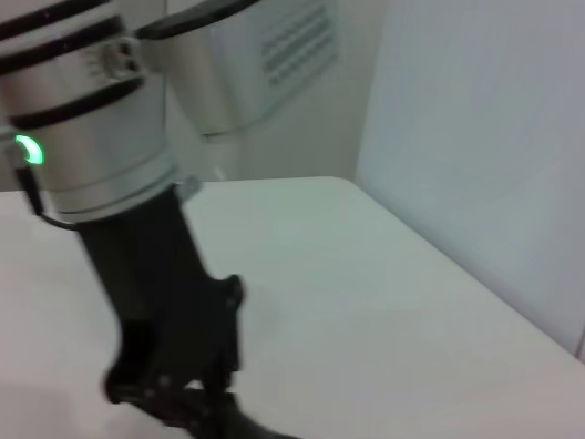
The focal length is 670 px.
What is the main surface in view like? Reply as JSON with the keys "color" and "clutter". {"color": "white", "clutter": "mostly empty"}
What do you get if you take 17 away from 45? 28
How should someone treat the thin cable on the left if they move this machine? Gently, without snagging or pulling it.
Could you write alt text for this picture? A silver and black robotic device with a glowing green light leans over a bare white surface.
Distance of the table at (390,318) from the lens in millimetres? 554 mm
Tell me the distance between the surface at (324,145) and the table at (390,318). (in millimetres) 639 mm
